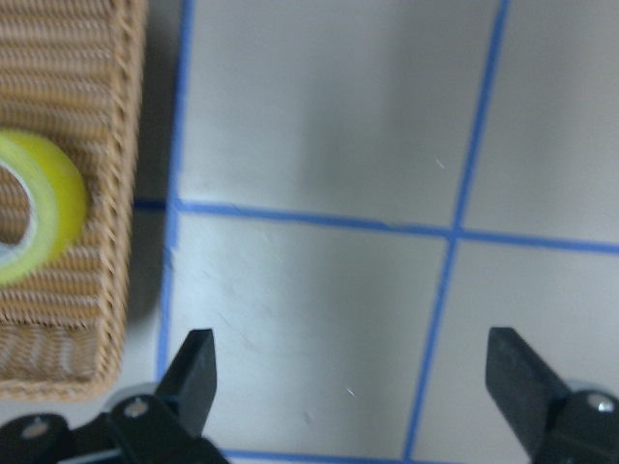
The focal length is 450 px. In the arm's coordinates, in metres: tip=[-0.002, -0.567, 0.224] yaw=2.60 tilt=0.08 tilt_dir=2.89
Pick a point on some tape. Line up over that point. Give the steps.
Tape: pixel (50, 179)
Going straight down, the gripper lands at: (317, 226)
Offset right in the picture ≈ -0.190 m
Offset up in the picture ≈ 0.048 m
Picture right, in the arm's axes = (cos(yaw), sin(yaw)) = (cos(2.60), sin(2.60)) = (-0.857, 0.516)
Picture up, in the arm's axes = (-sin(yaw), cos(yaw)) = (-0.516, -0.857)
Move = offset right × picture right + offset up × picture up = -0.190 × (-0.857, 0.516) + 0.048 × (-0.516, -0.857) = (0.138, -0.139) m
Target = tip + move = (-0.002, -0.567) + (0.138, -0.139) = (0.136, -0.706) m
Distance to move = √(0.138² + (-0.139)²) = 0.196 m
Already lined up (within 0.02 m)? 0.196 ≥ 0.02, so no
